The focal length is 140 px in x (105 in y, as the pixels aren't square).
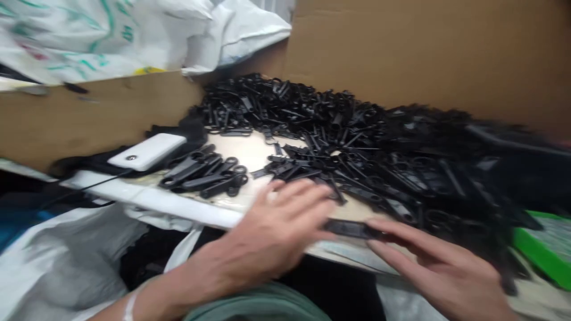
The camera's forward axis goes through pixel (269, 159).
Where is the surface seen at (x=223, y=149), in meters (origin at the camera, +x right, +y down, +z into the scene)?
(-0.126, -0.038, 0.381)

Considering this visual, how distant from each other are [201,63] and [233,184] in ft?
1.598

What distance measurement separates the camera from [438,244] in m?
0.130

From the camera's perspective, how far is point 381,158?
33.1cm

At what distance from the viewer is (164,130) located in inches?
15.65

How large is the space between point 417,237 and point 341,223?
0.226 ft

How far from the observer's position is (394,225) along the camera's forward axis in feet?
0.493

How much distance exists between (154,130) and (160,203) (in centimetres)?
28.7

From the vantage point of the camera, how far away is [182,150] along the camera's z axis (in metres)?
0.323

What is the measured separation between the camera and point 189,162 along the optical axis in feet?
0.920

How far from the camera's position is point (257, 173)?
0.323m

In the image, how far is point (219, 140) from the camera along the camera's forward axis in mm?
417

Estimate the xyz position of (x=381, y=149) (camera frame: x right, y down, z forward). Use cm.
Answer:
(30.7, -3.9, 38.5)

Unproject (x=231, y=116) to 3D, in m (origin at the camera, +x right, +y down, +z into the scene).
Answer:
(-0.128, -0.193, 0.465)

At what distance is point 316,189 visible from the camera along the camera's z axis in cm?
16.5
